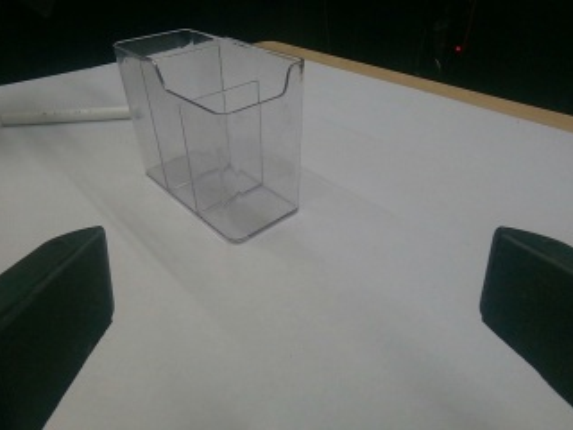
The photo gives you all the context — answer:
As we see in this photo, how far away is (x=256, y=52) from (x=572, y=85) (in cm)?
178.6

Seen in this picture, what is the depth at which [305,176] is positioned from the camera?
314mm

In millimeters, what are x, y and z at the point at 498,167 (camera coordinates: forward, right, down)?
(331, 171, -39)

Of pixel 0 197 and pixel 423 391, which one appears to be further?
pixel 0 197

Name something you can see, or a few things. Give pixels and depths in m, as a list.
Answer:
- box (221, 131): 0.198 m

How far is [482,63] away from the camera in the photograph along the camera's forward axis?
196.1 centimetres

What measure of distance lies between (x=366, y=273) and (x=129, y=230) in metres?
0.155

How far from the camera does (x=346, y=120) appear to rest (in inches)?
15.87

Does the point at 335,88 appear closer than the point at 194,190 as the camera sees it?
No

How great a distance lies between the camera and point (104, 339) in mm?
185

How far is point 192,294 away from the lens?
0.693 feet

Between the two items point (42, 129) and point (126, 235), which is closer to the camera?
point (126, 235)

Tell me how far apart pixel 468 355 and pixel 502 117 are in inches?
12.04

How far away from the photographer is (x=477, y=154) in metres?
0.347

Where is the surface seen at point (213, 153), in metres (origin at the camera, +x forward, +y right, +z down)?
(0.212, -0.040, -0.034)

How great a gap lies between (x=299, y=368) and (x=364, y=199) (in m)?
0.146

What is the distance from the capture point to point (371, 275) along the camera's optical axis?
8.99 inches

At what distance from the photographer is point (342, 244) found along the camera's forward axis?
9.79 inches
